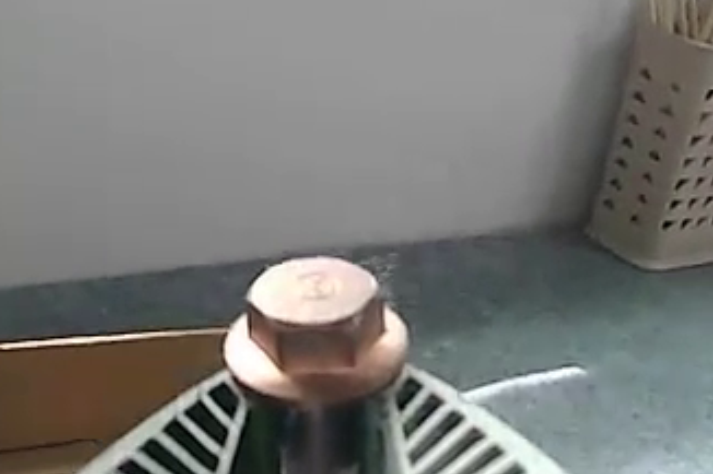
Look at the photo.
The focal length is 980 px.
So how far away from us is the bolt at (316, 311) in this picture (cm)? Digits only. 11.6
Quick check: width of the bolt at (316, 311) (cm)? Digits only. 1.6
